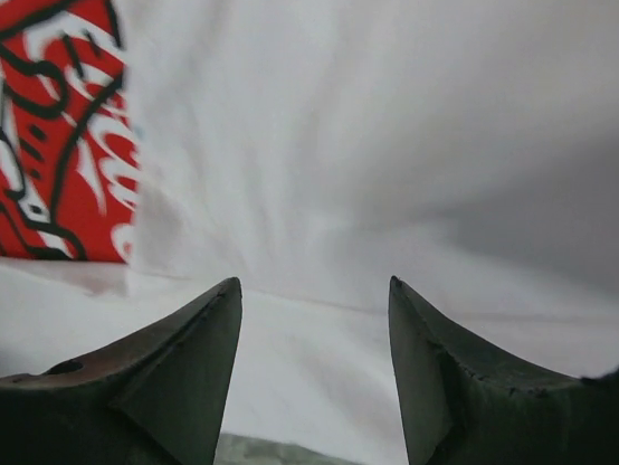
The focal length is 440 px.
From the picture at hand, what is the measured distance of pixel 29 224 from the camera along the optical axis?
0.270 meters

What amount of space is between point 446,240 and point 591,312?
5.7cm

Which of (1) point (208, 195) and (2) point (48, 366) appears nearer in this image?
(1) point (208, 195)

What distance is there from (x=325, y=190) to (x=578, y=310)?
0.105 m

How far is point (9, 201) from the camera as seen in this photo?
26.9 centimetres

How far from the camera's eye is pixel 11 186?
26.3cm

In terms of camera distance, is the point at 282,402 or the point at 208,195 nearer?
the point at 208,195

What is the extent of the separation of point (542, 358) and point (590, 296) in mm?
32

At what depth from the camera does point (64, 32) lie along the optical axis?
206 mm

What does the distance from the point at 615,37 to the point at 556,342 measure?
0.106 metres

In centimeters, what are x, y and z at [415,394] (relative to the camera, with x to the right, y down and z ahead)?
(2.5, 3.8, 10.1)

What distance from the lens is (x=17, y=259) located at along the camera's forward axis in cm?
28.9

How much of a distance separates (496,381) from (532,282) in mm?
110

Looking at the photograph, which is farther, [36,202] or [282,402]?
[36,202]

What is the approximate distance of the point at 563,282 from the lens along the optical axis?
0.502ft

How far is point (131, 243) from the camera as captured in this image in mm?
239

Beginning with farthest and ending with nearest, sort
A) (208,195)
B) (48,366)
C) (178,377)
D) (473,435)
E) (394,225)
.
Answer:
(48,366)
(208,195)
(394,225)
(178,377)
(473,435)

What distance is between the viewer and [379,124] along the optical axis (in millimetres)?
160

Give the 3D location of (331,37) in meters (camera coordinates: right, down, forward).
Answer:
(0.008, -0.070, 0.156)

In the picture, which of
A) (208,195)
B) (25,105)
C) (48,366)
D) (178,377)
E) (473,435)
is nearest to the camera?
(473,435)

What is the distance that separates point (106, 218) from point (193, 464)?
0.173 m

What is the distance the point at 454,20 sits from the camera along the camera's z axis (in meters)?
0.138

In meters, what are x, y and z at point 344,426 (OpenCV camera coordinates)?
(0.018, 0.100, 0.223)
